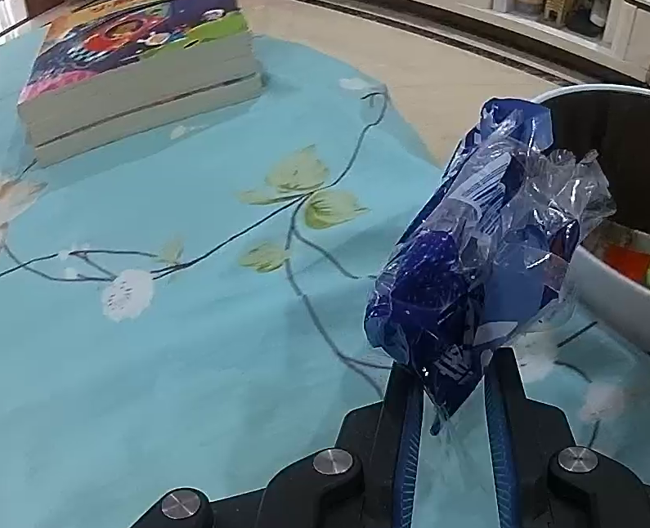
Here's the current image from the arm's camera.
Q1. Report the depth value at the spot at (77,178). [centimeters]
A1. 29.9 cm

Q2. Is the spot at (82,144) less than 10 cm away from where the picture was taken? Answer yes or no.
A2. no

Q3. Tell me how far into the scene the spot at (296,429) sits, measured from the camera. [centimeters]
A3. 17.7 cm

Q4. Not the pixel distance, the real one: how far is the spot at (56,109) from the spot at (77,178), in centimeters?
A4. 5.1 cm

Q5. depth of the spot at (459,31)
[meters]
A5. 1.424 m

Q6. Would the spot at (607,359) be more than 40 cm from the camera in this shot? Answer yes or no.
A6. no

